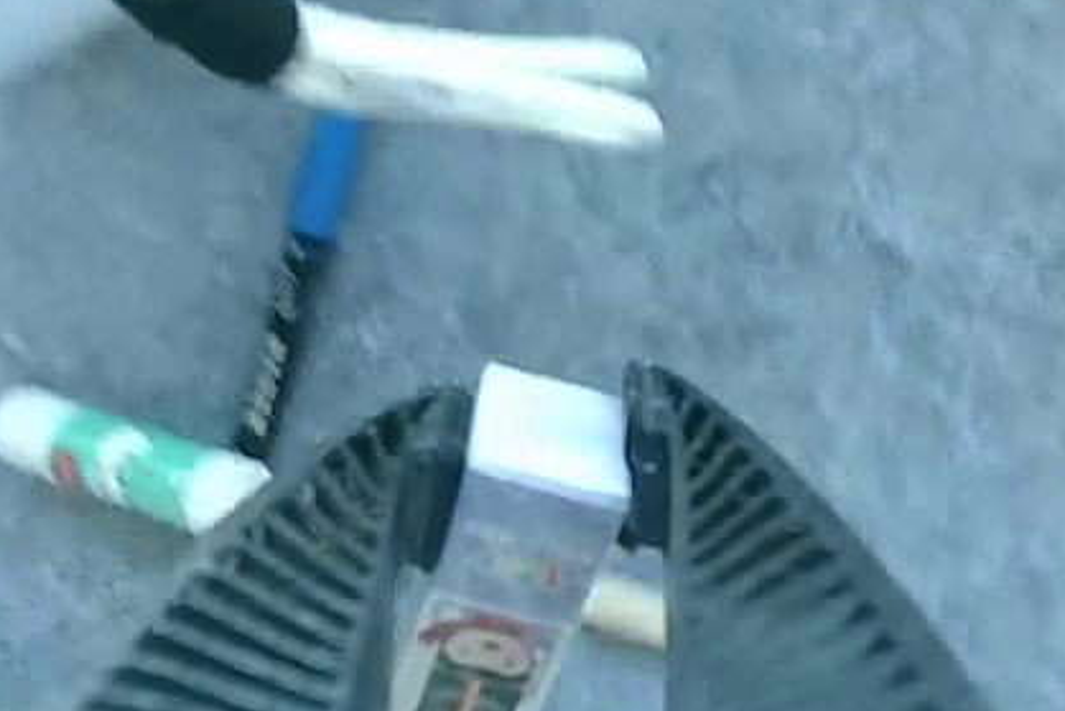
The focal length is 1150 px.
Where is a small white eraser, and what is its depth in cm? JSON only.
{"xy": [513, 577], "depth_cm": 11.8}
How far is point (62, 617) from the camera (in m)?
0.311
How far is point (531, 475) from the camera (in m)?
0.112
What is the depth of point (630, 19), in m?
0.298
